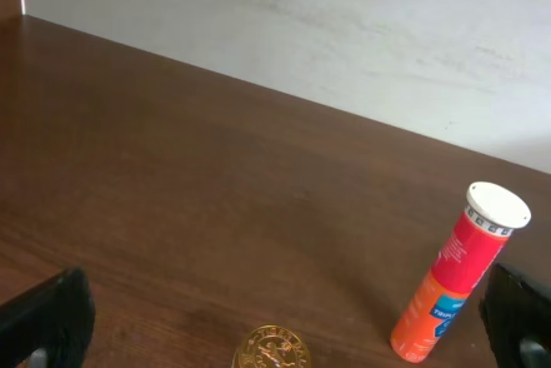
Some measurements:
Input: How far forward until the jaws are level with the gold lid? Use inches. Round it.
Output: 4
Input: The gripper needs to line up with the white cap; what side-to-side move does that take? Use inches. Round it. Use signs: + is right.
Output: 4
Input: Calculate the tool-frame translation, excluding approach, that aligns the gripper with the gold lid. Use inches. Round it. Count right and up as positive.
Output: 0, -6
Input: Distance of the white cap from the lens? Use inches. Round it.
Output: 8
